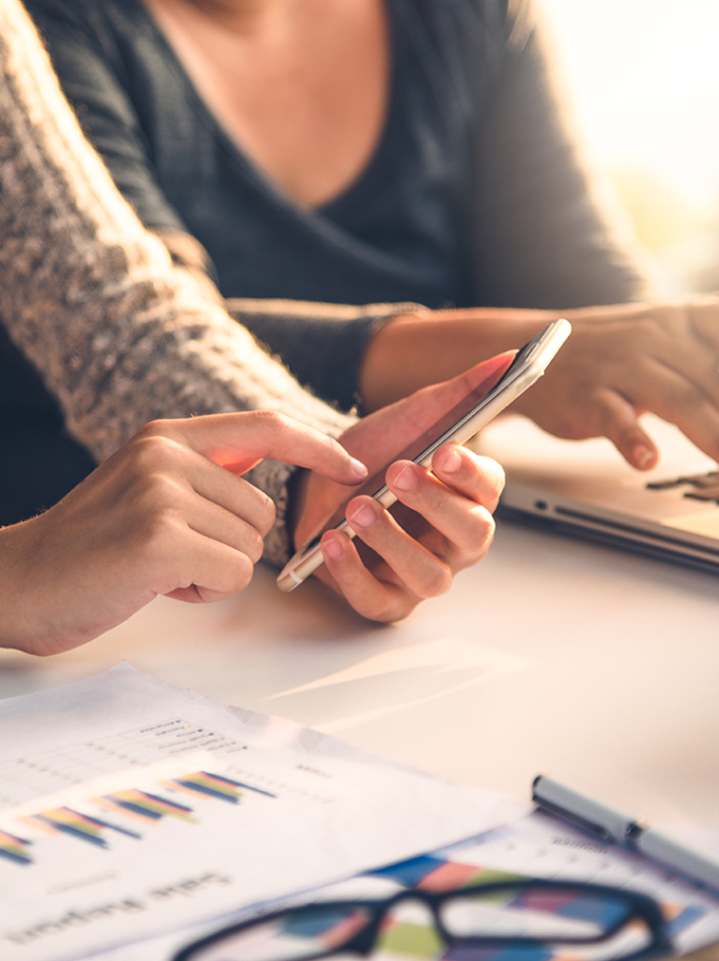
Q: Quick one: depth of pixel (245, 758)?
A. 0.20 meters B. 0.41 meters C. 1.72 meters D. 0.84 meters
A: B. 0.41 meters
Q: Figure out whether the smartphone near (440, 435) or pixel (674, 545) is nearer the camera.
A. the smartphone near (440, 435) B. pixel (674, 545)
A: A. the smartphone near (440, 435)
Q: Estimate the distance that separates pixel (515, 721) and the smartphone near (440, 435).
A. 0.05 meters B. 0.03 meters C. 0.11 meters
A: C. 0.11 meters
